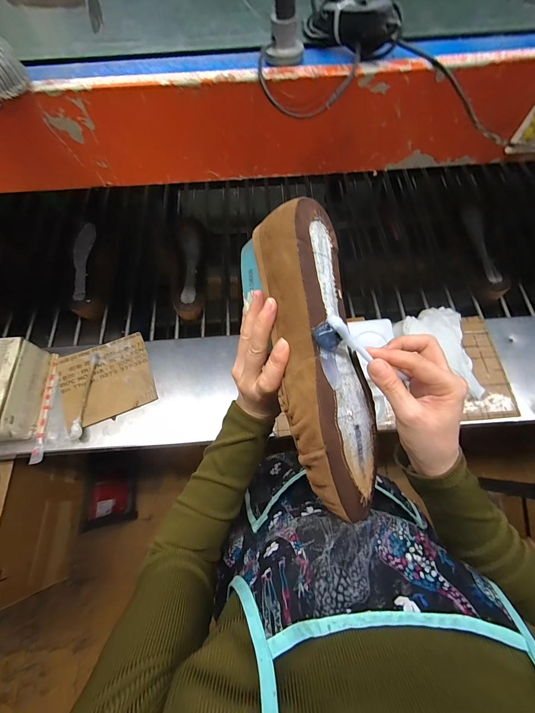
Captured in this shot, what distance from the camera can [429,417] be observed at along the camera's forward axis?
0.803ft

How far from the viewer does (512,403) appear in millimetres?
614

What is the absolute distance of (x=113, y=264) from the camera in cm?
81.5

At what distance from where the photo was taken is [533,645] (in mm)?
185

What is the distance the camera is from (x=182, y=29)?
310 millimetres

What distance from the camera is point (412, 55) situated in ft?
0.886

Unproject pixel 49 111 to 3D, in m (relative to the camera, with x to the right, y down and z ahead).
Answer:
(-0.214, -0.240, 0.290)

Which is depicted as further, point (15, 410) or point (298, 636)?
point (15, 410)

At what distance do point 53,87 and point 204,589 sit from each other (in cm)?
49.7

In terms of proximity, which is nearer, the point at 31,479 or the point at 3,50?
the point at 3,50

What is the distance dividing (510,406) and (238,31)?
2.477 feet

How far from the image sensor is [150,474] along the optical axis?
1.345m

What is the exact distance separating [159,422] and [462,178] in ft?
3.113

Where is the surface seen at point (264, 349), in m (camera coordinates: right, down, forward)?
(-0.002, -0.006, 0.265)

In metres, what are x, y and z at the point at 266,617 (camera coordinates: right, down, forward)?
(-0.001, 0.167, 0.188)

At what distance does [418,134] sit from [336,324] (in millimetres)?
274

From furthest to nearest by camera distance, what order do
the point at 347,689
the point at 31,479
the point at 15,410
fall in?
the point at 31,479 → the point at 15,410 → the point at 347,689

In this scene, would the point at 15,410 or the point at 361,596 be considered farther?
the point at 15,410

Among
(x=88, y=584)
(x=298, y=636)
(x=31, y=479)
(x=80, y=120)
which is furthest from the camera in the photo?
(x=88, y=584)

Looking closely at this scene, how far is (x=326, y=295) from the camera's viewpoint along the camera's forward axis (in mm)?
249

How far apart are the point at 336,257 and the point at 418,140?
19.2 centimetres

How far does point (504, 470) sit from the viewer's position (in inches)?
51.96

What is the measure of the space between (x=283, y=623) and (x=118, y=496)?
1298mm
